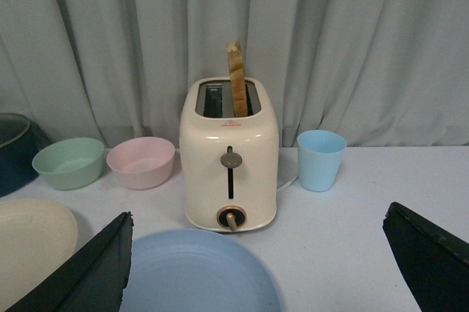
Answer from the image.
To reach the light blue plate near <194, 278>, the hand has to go left.
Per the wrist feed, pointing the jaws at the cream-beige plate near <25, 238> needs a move down.
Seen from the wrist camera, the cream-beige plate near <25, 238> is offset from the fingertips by 29 cm to the left.
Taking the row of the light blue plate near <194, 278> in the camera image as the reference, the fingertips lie above it.
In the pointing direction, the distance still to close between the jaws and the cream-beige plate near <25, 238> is 23 cm.
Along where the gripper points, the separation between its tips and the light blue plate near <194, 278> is 17 cm.
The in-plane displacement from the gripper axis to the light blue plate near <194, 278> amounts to 4 cm to the left and 26 cm down.
